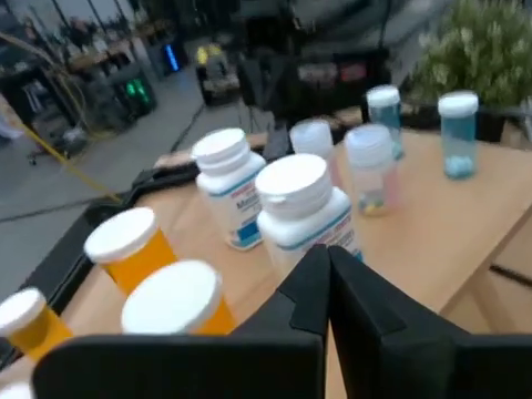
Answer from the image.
the blue translucent white-capped pill bottle located at 458,104 width (real): 22 mm
the blue translucent white-capped pill bottle located at 458,104 actual length: 67 mm
sensor-to-white cap located at 173,300 distance: 160 mm
the white bottle located at 306,215 camera range: 187 mm
lens-to-blue translucent white-capped pill bottle located at 458,104 distance: 253 mm
